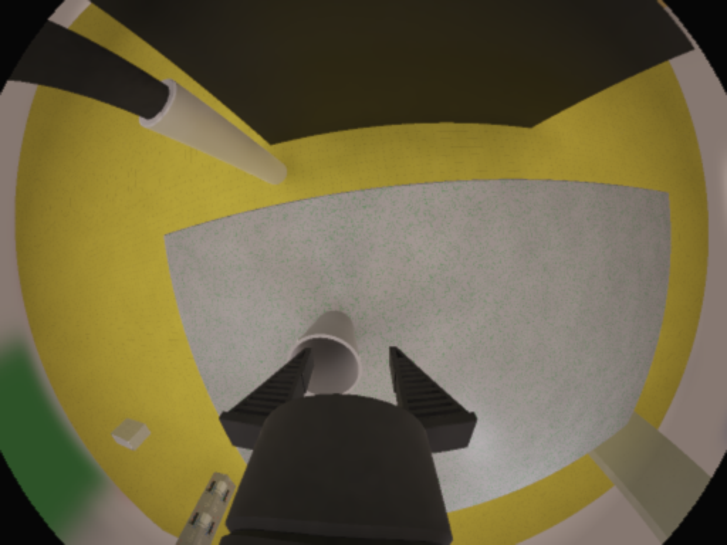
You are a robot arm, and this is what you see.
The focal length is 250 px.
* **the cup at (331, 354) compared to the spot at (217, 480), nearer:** The cup at (331, 354)
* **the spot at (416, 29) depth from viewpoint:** 0.315 m
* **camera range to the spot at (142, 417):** 1.105 m
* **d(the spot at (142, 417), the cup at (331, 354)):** 2.017 m
